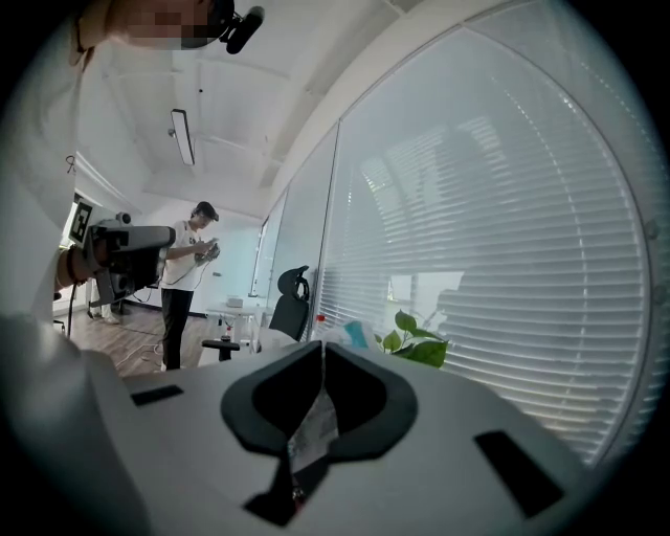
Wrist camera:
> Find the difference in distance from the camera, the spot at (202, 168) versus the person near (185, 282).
Roughly 5.4 ft.
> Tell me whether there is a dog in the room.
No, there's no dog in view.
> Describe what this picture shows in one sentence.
A fisheye view from a gripper with black jaws over a pale surface shows a bright room with large blind-covered glass panels, a green plant, an office chair and a person in a cap standing in the background.
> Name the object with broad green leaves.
It is a leafy plant.
